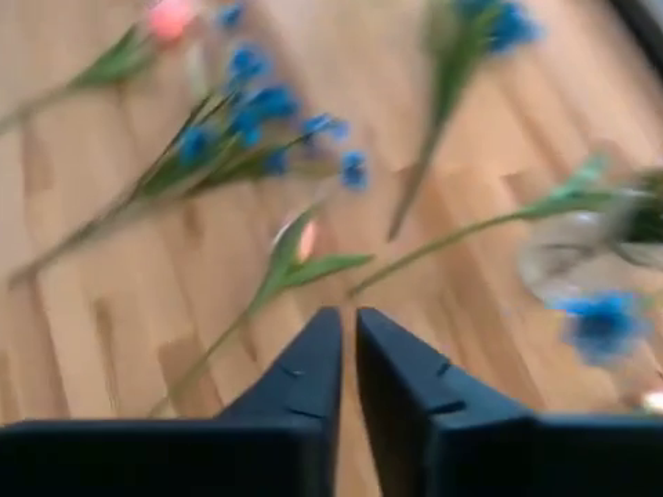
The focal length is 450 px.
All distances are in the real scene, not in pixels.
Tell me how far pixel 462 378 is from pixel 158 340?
374 mm

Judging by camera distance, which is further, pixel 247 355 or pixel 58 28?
pixel 58 28

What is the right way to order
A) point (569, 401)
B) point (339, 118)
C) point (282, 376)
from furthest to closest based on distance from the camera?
1. point (339, 118)
2. point (569, 401)
3. point (282, 376)

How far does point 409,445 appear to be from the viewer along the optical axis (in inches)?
2.65

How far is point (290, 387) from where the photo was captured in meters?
0.066

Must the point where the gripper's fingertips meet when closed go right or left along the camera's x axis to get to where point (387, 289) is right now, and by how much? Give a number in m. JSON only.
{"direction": "right", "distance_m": 0.044}

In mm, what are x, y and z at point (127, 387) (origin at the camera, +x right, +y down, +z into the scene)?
(-180, 123, 386)

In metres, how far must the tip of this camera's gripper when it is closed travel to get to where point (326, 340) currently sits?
0.026

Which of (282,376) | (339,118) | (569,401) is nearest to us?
(282,376)

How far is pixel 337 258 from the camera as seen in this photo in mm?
407

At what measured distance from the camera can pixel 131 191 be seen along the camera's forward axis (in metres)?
0.429

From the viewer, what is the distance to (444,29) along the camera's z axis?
0.460 m

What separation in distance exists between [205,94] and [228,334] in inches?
9.60

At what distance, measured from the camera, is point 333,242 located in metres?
0.414

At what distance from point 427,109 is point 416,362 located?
0.408m

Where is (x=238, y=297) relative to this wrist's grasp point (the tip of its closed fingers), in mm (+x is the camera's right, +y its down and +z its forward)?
(-90, 25, 294)

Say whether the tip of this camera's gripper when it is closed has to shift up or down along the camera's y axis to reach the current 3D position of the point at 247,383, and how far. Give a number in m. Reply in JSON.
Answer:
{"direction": "down", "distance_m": 0.098}

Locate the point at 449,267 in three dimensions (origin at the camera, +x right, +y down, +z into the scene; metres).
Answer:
(0.105, 0.017, 0.407)

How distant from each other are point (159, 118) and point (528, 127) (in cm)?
36.3

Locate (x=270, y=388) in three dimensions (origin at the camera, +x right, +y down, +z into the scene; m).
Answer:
(-0.009, 0.021, 0.065)

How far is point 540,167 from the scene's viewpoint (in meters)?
0.428

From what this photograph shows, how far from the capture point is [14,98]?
0.458 metres

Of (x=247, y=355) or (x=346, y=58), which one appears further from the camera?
(x=346, y=58)

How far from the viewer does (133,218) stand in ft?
1.386

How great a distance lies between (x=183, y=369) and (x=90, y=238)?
0.513ft

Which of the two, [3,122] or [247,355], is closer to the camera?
[247,355]

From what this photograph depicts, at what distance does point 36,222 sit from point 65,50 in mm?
195
